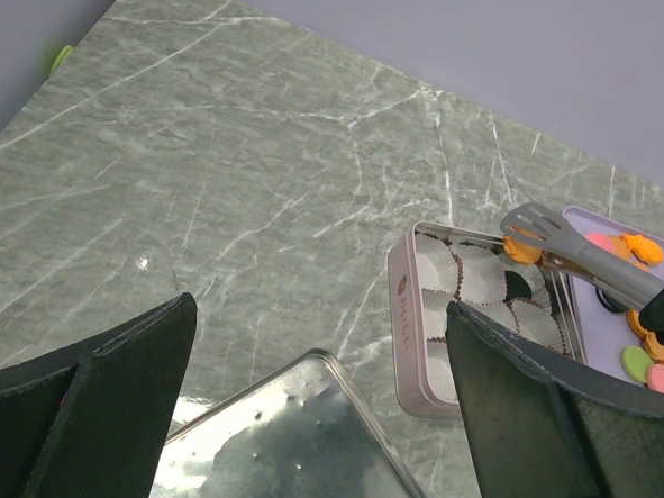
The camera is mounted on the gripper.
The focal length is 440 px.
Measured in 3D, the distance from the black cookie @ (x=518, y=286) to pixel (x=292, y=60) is 41 centimetres.
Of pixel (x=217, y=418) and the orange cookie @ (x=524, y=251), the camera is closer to pixel (x=217, y=418).
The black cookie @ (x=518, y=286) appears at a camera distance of 49 centimetres.
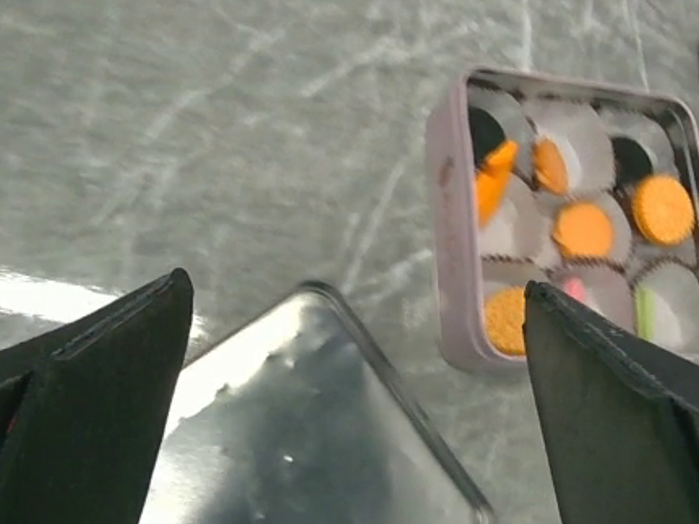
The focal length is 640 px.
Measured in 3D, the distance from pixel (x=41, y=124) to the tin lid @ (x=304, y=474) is 24 centimetres.
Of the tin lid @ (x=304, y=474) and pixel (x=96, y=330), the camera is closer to pixel (x=96, y=330).
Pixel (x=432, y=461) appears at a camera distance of 37 centimetres.
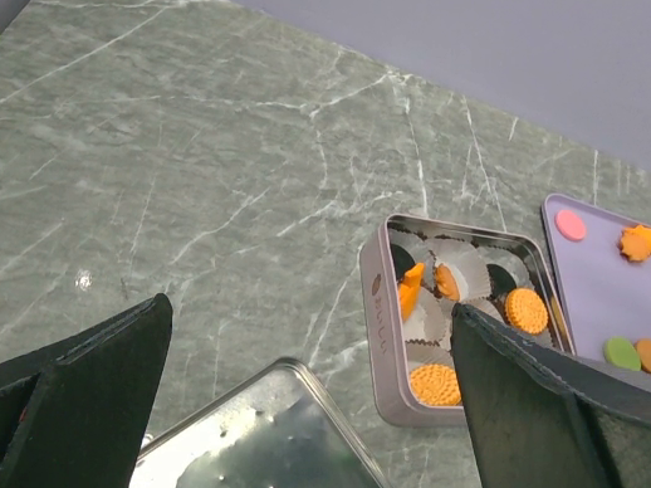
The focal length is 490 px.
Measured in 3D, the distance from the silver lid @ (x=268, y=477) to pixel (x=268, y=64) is 46 centimetres.
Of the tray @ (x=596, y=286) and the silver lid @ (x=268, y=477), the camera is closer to the silver lid.
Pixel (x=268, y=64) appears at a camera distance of 60 centimetres.
